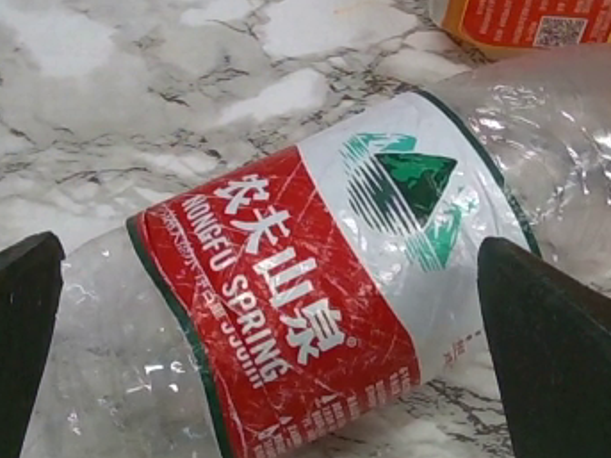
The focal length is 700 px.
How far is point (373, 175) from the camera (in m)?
0.164
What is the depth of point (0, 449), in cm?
12.0
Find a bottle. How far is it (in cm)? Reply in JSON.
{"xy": [284, 298], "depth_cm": 15.1}
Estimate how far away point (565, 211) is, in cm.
16.8
